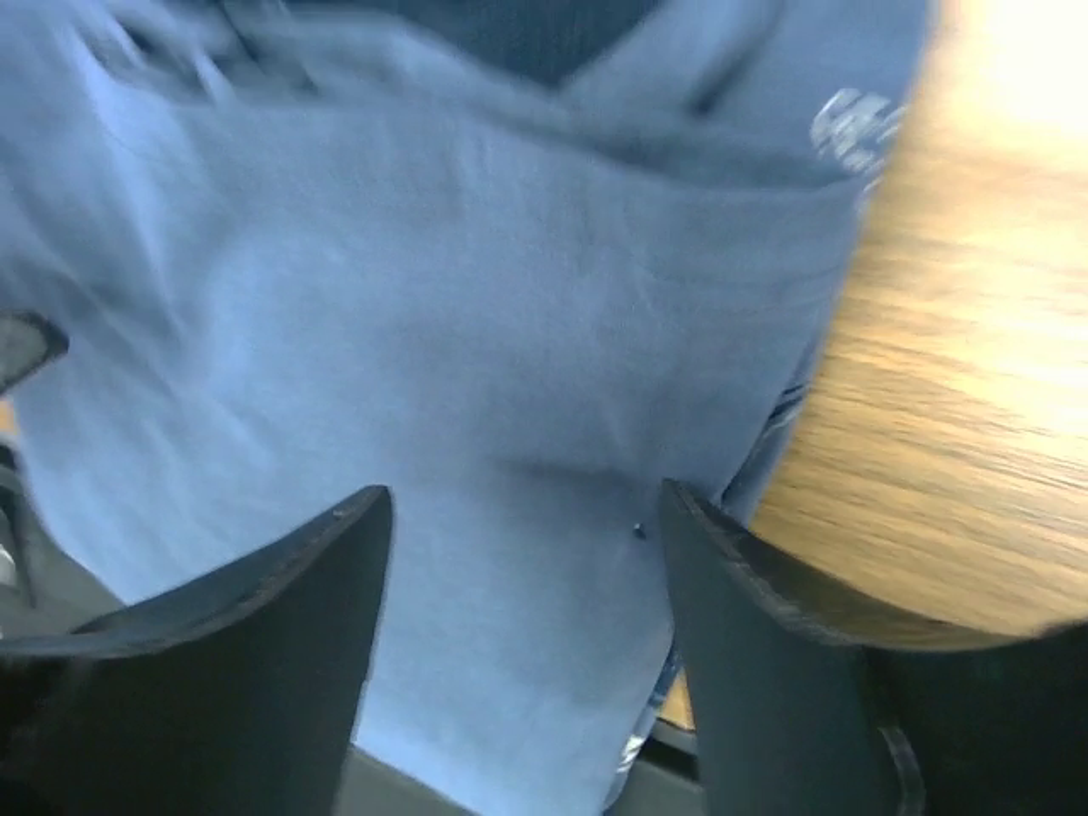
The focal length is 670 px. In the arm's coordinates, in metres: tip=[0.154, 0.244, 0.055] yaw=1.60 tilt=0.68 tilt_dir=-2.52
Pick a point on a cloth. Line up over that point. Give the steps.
Cloth: pixel (337, 255)
Going straight down, the gripper lands at: (562, 464)
Error right in the image ≈ -0.058 m
Error up in the image ≈ 0.051 m
Image right, in the arm's axes = (cos(yaw), sin(yaw)) = (cos(1.60), sin(1.60)) = (-0.029, 1.000)
Image up, in the arm's axes = (-sin(yaw), cos(yaw)) = (-1.000, -0.029)
Move = error right × image right + error up × image up = -0.058 × (-0.029, 1.000) + 0.051 × (-1.000, -0.029) = (-0.049, -0.059) m
New position = tip + move = (0.154, 0.244) + (-0.049, -0.059) = (0.105, 0.185) m
Length of the move = √((-0.049)² + (-0.059)²) = 0.077 m
Lined up before moving (within 0.02 m)? 0.077 ≥ 0.02, so no
